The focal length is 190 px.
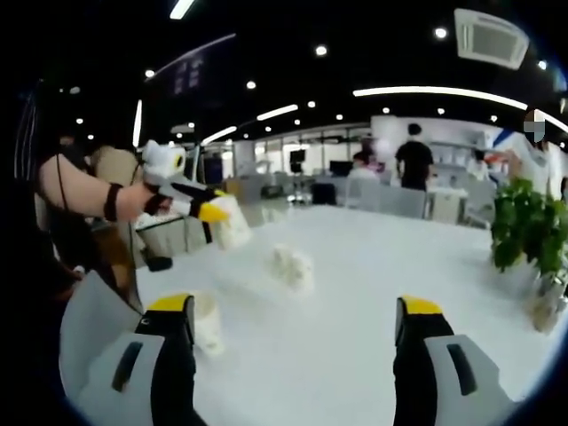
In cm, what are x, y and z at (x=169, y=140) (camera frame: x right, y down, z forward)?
(-400.1, -241.1, 471.3)

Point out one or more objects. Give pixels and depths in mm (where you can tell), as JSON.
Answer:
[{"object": "held cup", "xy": [232, 226], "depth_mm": 318}, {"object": "desk", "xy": [355, 293], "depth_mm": 416}, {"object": "plant", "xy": [528, 226]}]

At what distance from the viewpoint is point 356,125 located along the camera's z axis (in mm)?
5210

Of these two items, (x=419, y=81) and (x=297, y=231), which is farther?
(x=419, y=81)

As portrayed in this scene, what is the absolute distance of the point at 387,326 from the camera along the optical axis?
11.64 inches

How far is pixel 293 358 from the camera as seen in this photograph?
0.249 meters

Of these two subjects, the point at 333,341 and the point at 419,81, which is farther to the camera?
the point at 419,81

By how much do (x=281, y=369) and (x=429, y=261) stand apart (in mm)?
563

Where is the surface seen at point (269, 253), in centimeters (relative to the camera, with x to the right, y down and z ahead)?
(-8.8, 13.5, 66.3)

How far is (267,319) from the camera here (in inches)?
13.59

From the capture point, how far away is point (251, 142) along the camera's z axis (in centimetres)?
560.8

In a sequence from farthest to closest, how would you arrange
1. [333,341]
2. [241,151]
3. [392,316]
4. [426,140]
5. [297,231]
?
1. [241,151]
2. [426,140]
3. [297,231]
4. [392,316]
5. [333,341]

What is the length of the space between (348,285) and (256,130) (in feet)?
19.712

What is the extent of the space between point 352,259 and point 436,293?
29.8 centimetres

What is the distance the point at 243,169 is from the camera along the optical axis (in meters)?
5.744

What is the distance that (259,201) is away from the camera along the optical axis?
5819mm

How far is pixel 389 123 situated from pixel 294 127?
2.966 m

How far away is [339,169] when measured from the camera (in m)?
5.345
